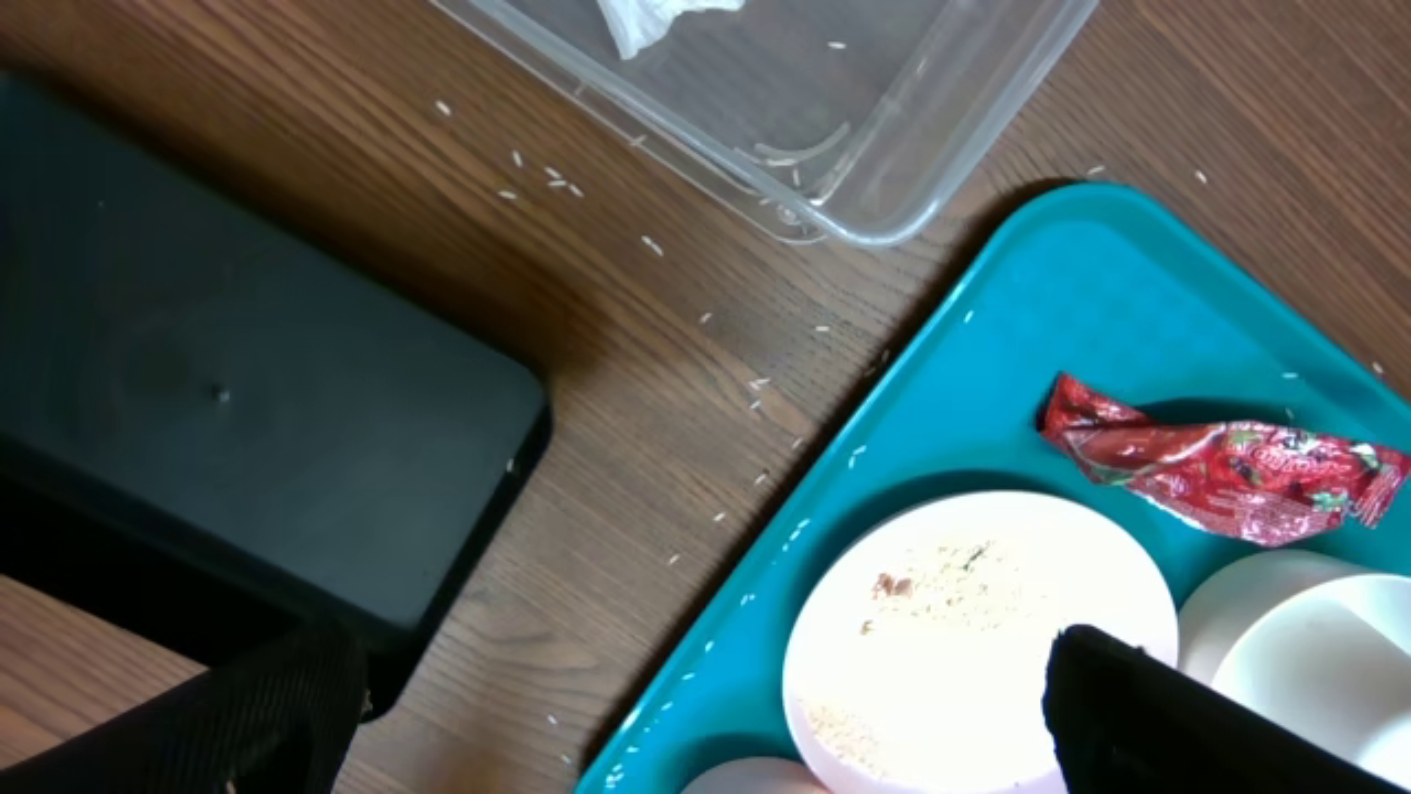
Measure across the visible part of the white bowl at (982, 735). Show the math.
Physical span ≈ 18.0 cm
Edge pixels: (789, 645), (1175, 639)
Span in pixels = sqrt((1175 - 789)^2 + (645 - 639)^2) = 386 px
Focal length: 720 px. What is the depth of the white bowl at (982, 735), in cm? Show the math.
Depth = focal length * physical span / span in pixels = 720 * 18.0 / 386 = 33.6 cm
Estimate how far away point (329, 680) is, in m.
0.09
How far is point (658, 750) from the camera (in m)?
0.36
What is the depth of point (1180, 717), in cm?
6.9
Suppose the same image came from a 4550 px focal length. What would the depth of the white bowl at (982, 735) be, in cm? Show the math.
Depth = focal length * physical span / span in pixels = 4550 * 18.0 / 386 = 212.2 cm
